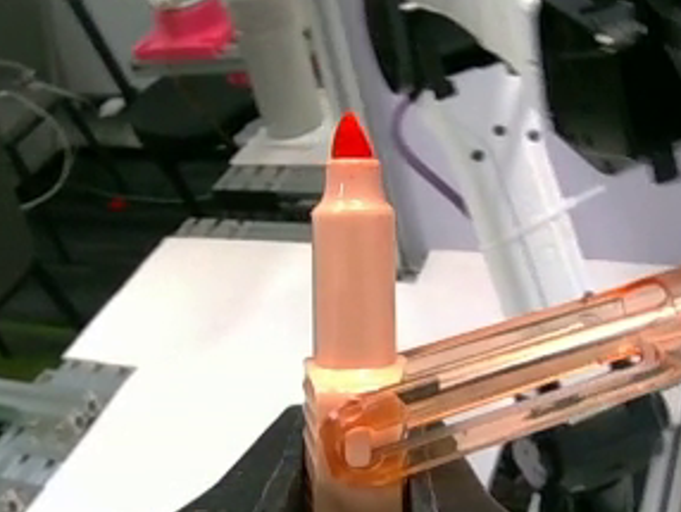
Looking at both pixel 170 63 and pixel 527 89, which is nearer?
pixel 527 89

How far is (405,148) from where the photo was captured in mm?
836

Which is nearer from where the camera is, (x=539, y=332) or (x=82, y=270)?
(x=539, y=332)

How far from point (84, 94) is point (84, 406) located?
212.1 centimetres

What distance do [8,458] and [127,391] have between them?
118 mm

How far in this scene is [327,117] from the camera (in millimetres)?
1221

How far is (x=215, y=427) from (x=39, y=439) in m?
0.166

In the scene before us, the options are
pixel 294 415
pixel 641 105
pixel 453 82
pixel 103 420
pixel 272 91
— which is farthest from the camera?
pixel 272 91

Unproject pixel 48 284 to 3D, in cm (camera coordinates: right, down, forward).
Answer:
(-63.1, 6.5, 207.0)

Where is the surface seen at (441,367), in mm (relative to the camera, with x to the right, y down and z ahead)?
(12, 14, 113)

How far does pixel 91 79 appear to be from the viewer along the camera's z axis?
110.22 inches

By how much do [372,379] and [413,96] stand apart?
0.455 metres

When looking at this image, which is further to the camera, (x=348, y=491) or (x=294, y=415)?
(x=294, y=415)

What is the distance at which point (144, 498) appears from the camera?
765 mm

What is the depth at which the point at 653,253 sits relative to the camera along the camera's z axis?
0.838m

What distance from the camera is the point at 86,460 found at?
0.816m

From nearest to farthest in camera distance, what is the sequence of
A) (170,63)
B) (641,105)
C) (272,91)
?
(641,105) < (272,91) < (170,63)

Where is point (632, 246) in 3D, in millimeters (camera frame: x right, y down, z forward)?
(268, -8, 845)

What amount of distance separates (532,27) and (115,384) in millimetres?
643

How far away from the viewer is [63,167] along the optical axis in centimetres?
281.4

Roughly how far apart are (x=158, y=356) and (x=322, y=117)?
17.10 inches

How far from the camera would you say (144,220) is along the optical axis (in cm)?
268.7

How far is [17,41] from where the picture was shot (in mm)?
2720
